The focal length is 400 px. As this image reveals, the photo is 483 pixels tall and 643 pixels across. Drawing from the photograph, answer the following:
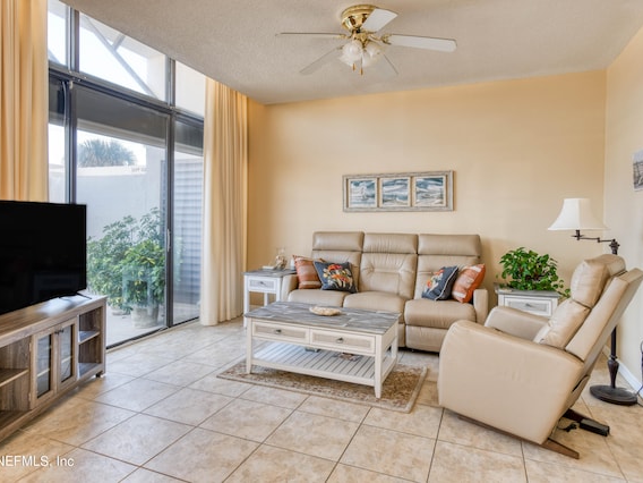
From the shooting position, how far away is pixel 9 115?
2.65 meters

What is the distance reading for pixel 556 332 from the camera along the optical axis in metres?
2.24

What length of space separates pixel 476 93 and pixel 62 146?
4088 millimetres

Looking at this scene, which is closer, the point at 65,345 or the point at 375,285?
the point at 65,345

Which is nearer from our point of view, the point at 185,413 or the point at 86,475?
the point at 86,475

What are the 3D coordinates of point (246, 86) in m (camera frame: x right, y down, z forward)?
(-0.86, -1.76, 4.58)

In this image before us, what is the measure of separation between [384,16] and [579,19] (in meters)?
1.65

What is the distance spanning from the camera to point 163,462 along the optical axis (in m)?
2.05

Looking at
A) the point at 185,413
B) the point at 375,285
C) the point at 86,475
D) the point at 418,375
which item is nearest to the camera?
the point at 86,475

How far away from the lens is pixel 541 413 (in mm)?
2152

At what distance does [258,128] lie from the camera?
17.9 feet

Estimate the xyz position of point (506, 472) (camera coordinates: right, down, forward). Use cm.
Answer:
(92, 115, 203)

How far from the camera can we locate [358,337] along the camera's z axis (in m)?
2.87

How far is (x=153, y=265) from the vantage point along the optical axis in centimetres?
425

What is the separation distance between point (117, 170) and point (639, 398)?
4637mm

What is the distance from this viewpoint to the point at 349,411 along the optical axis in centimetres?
266

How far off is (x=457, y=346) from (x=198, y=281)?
11.0 feet

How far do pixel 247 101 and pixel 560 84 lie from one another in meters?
3.65

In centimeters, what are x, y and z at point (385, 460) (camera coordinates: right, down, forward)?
(33, 114, 211)

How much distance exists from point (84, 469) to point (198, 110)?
3.89 meters

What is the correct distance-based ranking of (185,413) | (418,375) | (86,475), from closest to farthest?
1. (86,475)
2. (185,413)
3. (418,375)

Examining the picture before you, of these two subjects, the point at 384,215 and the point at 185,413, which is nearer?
the point at 185,413

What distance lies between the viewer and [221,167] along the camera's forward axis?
15.7ft
